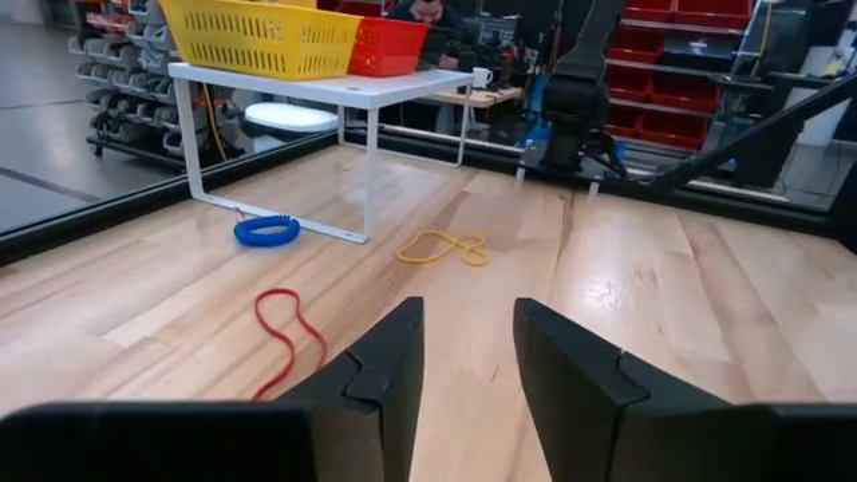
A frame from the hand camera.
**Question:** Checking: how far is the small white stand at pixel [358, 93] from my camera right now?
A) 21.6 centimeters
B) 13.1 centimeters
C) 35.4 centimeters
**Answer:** C) 35.4 centimeters

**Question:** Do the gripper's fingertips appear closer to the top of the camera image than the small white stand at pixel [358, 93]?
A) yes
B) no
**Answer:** B) no

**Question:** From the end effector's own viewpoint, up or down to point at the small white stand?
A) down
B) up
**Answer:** B) up

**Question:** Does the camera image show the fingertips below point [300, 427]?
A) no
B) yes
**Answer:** A) no

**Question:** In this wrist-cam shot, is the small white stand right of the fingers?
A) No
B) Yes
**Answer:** A) No

